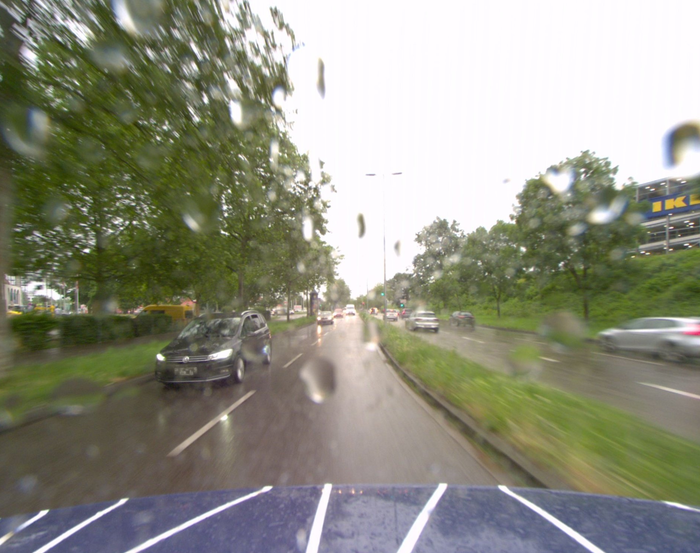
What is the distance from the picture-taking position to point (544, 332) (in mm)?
23295

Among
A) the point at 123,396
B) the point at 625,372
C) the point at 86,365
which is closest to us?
the point at 123,396

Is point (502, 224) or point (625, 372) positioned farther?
point (502, 224)

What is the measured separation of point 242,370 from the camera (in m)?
7.52

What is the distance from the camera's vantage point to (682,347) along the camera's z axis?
10.5m

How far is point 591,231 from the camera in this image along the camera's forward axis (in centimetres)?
2185

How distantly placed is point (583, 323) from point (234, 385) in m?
30.7

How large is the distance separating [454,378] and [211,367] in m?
4.64

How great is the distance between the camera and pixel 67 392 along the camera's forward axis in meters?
6.08

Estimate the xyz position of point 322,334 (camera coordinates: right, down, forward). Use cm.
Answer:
(-195, 393, 2238)

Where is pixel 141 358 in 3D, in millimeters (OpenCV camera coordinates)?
(-6644, 2593, 10105)

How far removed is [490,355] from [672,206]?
91.4m

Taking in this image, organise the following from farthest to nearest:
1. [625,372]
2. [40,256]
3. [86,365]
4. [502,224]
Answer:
[502,224] → [40,256] → [86,365] → [625,372]

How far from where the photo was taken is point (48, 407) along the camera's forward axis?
211 inches

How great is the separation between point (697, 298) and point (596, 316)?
239 inches

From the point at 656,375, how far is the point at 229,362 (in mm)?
11094

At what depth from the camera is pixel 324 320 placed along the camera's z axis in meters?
37.6

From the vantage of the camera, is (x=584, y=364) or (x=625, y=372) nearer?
(x=625, y=372)

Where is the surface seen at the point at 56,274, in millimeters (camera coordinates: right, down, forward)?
(-19582, -147, 21496)

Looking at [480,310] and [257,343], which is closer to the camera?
[257,343]

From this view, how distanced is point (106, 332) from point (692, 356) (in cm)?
2535

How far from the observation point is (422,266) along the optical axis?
74.0 m

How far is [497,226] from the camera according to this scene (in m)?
38.1
